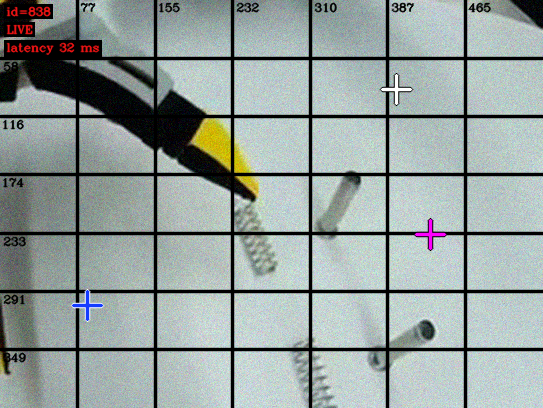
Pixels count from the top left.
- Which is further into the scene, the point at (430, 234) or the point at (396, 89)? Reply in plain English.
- Checking the point at (430, 234) against the point at (396, 89), the farther from the camera turns out to be the point at (396, 89).
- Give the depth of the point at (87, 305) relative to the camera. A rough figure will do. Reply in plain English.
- The estimated depth of the point at (87, 305) from the camera is 226 millimetres.
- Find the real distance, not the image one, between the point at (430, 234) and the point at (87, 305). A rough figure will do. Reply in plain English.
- distance from the point at (430, 234) to the point at (87, 305) is roughly 254 millimetres
